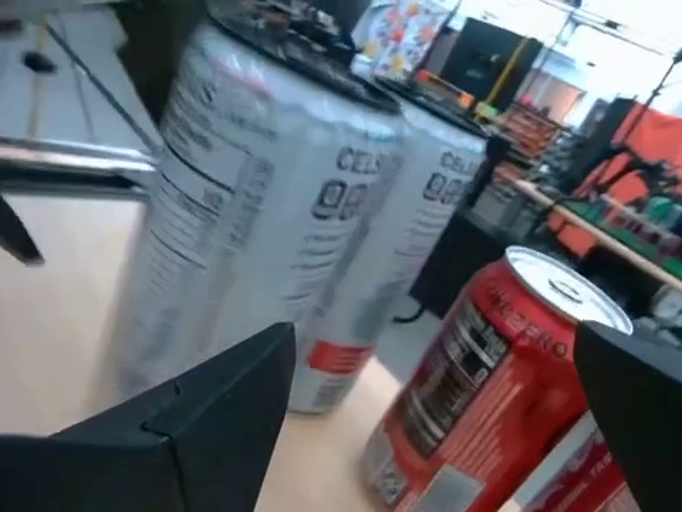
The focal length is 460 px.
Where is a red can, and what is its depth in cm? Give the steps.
Location: (490, 403)
Edges: (425, 355), (559, 439)
Size in pixels = √((559 - 425)² + (439 - 355)²) = 158 px
Real size ≈ 5.8 cm
Depth = focal length × real size / size in pixels = 460 × 5.8 / 158 = 16.9 cm
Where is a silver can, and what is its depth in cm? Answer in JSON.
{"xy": [398, 233], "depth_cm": 18.7}
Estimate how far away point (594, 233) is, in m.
2.46
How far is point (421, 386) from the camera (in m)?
0.19
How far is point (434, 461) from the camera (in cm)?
17.9
